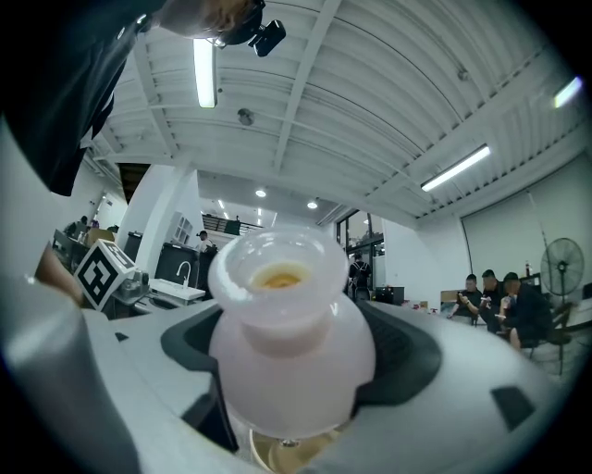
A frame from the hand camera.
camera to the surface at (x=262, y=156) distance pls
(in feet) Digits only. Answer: 6.6
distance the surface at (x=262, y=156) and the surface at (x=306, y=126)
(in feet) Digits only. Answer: 3.2
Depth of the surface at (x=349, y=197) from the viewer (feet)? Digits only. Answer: 8.0
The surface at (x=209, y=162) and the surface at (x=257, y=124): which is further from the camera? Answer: surface at (x=209, y=162)
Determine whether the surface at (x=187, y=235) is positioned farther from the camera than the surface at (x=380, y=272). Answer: Nope
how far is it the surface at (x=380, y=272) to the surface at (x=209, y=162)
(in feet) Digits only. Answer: 17.8
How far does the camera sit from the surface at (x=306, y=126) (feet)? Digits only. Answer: 4.2
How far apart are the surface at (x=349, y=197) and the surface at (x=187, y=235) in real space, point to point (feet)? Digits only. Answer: 13.5
